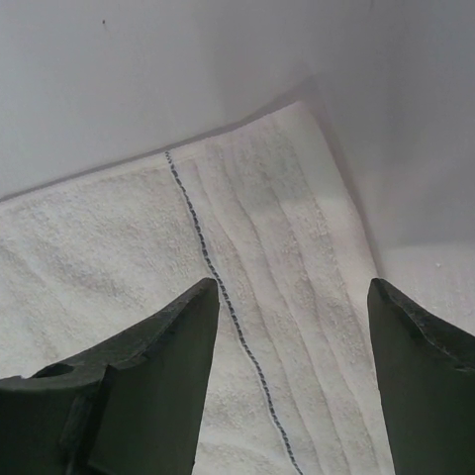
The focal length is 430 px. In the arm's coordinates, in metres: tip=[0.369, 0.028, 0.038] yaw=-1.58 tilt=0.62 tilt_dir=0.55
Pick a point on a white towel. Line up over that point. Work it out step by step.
White towel: pixel (18, 284)
Going straight down, the gripper lands at: (317, 255)
Error right in the image: about -0.177 m
Error up in the image: about -0.044 m
Image right, in the arm's axes = (cos(yaw), sin(yaw)) = (cos(-1.58), sin(-1.58)) = (-0.009, -1.000)
Image up, in the arm's axes = (-sin(yaw), cos(yaw)) = (1.000, -0.009)
Move = error right * image right + error up * image up = -0.177 * (-0.009, -1.000) + (-0.044) * (1.000, -0.009) = (-0.042, 0.177) m
New position = tip + move = (0.369, 0.028) + (-0.042, 0.177) = (0.327, 0.205) m
Distance to move = sqrt((-0.042)^2 + 0.177^2) = 0.182 m
Lined up already (within 0.02 m)? 0.182 >= 0.02, so no
